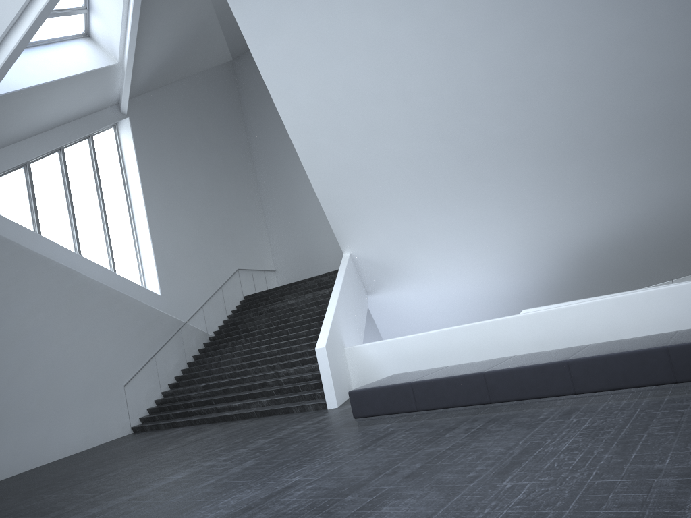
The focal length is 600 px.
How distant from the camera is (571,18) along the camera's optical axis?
9712 mm

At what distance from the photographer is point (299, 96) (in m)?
13.4

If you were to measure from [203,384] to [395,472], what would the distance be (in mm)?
11250

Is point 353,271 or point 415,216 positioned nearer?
point 415,216

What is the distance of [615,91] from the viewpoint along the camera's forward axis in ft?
34.4

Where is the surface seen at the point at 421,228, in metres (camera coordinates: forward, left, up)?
(15.83, -2.01, 0.79)

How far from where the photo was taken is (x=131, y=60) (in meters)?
15.8

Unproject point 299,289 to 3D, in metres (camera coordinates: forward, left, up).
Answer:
(20.91, 1.59, -1.07)

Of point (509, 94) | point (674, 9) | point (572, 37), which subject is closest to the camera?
point (674, 9)

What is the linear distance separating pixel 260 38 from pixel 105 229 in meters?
8.36

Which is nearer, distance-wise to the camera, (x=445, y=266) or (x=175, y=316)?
(x=445, y=266)

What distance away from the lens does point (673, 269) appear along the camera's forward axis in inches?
538

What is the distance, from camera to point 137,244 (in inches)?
744

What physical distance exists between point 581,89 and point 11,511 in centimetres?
1138

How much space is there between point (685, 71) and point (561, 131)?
2.37 metres

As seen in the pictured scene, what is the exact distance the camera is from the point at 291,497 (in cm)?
605

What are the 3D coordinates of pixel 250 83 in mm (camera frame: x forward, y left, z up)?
(27286, 4323, 8015)

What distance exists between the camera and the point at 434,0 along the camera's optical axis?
33.8ft

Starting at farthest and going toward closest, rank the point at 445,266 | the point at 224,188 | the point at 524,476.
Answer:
the point at 224,188
the point at 445,266
the point at 524,476

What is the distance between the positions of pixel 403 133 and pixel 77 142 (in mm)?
10101

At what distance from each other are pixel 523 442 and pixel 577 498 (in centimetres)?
195

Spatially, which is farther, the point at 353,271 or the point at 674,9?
the point at 353,271

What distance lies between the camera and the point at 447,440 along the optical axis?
7082 millimetres
